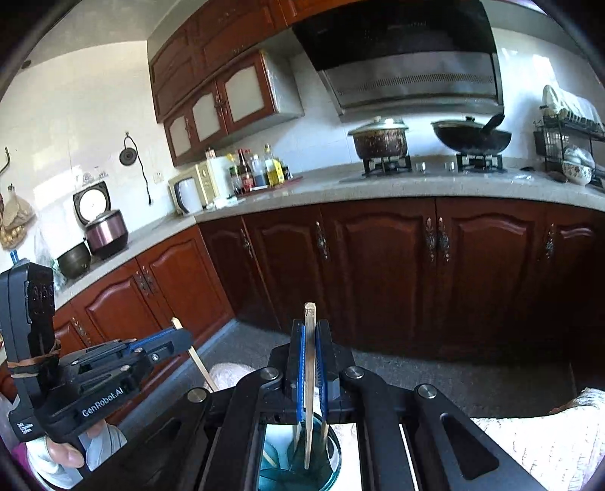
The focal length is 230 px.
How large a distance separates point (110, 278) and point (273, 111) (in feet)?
3.727

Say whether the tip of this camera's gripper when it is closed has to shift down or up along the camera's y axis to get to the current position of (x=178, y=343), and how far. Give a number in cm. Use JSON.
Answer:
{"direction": "down", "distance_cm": 2.4}

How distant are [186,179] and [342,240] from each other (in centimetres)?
102.6

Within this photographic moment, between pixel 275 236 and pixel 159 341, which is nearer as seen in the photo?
pixel 159 341

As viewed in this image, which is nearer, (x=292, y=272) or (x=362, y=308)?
(x=362, y=308)

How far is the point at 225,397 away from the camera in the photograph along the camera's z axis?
0.072m

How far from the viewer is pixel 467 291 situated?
0.669 meters

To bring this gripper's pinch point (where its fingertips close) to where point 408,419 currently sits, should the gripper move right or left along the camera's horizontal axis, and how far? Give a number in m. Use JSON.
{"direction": "right", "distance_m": 0.036}

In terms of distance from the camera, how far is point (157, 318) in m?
1.041

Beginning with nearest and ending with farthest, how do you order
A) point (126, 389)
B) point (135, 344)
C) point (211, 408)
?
point (211, 408)
point (126, 389)
point (135, 344)

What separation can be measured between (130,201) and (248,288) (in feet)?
3.579

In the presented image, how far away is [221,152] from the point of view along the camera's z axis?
157.4 cm

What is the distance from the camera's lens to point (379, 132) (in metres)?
0.714

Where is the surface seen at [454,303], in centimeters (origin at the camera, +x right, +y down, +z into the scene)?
(54.2, 12.8, 71.5)

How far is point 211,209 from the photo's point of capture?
112.3 cm

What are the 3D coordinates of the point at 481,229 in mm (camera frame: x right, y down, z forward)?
(539, -119, 554)

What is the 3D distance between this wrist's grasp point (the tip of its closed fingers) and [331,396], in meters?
0.058

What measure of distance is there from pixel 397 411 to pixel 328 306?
3.213ft

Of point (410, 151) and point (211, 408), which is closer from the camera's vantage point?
point (211, 408)

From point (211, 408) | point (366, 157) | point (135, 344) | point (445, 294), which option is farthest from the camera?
point (366, 157)

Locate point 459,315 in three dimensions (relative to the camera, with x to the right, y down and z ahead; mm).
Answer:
(577, 174, 724)

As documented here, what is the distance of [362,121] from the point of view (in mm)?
1038

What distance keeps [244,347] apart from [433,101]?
1.690m

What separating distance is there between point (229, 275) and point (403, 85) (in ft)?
4.519

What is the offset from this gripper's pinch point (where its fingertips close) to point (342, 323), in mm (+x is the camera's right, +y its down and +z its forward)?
(169, 215, 918)

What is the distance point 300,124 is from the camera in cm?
121.4

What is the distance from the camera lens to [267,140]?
1371 mm
